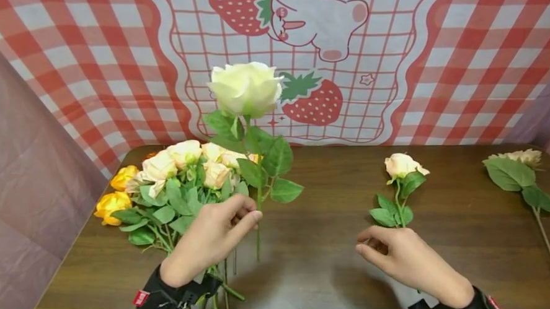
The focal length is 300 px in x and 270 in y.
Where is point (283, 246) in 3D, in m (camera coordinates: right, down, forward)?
(0.016, 0.191, 0.558)

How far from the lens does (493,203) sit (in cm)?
58.7

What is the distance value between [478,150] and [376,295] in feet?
1.591

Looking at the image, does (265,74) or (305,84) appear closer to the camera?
(265,74)

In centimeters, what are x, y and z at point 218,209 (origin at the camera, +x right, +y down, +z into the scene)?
(-7.0, 7.5, 37.0)

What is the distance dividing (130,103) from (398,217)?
0.610 meters

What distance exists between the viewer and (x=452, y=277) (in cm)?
35.5

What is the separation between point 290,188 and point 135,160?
0.556m

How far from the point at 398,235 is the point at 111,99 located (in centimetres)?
62.2

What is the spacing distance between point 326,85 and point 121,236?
51.8 centimetres

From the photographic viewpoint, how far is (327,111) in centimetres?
66.0

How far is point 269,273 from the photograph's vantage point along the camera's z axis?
1.707 feet

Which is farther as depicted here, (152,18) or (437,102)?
(437,102)

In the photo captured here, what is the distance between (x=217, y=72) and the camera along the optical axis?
0.294 m

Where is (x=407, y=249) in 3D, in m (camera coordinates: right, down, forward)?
(0.168, 0.134, 0.374)

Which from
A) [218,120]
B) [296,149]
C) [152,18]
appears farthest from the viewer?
[296,149]

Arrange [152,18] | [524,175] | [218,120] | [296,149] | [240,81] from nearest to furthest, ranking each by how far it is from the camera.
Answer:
1. [240,81]
2. [218,120]
3. [152,18]
4. [524,175]
5. [296,149]

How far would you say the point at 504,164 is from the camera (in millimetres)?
597

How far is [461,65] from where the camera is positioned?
0.553 meters

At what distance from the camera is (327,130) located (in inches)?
27.66

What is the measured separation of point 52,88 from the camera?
0.580 m

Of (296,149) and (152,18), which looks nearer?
(152,18)

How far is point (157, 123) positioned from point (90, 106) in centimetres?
13.5
